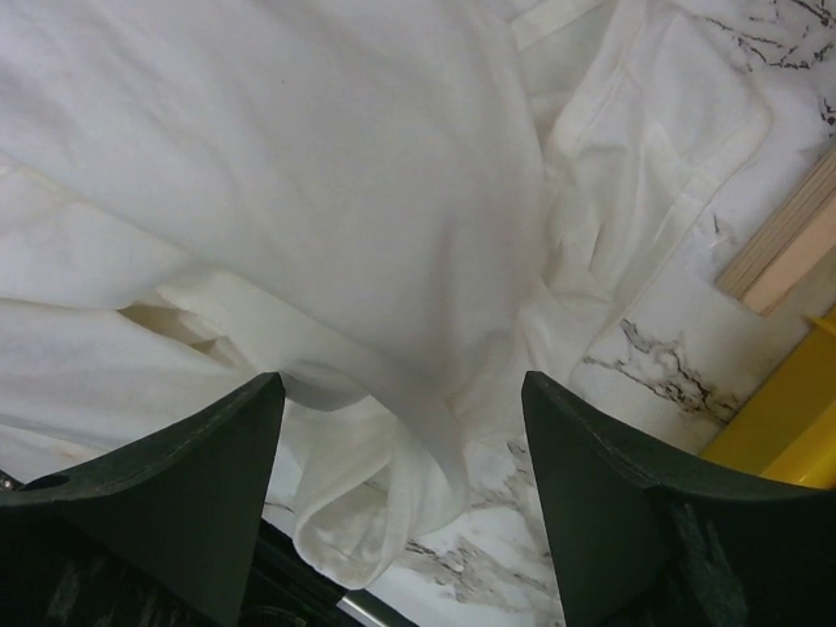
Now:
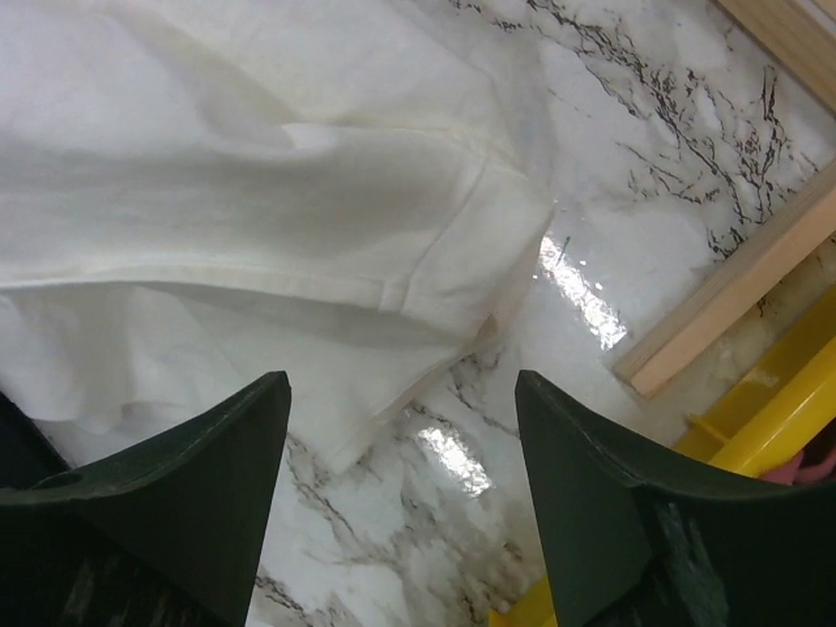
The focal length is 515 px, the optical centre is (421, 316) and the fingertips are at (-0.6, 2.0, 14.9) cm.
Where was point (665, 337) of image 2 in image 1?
[778, 243]
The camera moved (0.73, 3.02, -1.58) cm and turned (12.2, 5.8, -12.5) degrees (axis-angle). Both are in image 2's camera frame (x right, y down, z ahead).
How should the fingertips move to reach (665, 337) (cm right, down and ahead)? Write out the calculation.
In image 1: (778, 243)
Lens distortion: small
Corrected for the turn = (778, 243) rotated by (-12.2, -5.8, 12.5) degrees = (704, 423)
Disparity in y = 423 - 337 = 86 px
Pixels from centre = 423 - 316 = 107 px
Depth = (focal length × move down - pixels from centre × move ahead) / disparity = (515 × 3.02 - 107 × (-1.58)) / 86 = (1555.3 - (-169.06)) / 86 = 1724.36 / 86 = 20.1 cm
Right of the camera = (x - centre x) × depth / focal length = (665 - 421) × 20.1 / 515 = 9.5 cm
Down from the camera = (y - centre y) × depth / focal length = (337 - 316) × 20.1 / 515 = 0.8 cm
Offset = (right, down, depth) - fingertips = (9.5, 0.8, 20.1) - (-0.6, 2.0, 14.9) = (10.1, -1.2, 5.2) cm
Between the fingers? no
